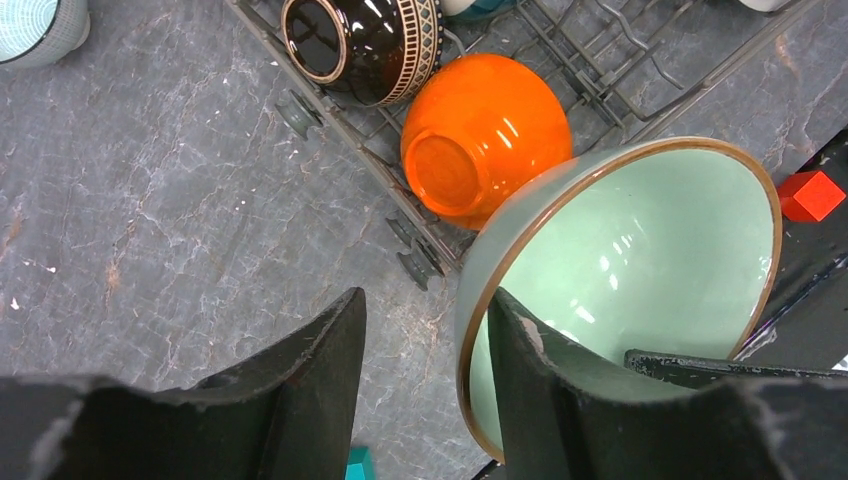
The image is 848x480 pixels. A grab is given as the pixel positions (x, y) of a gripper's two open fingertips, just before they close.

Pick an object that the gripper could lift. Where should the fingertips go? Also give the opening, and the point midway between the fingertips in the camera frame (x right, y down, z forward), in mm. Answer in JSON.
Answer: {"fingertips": [[369, 190], [402, 162]], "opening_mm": 28, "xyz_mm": [-29, -42, 280]}

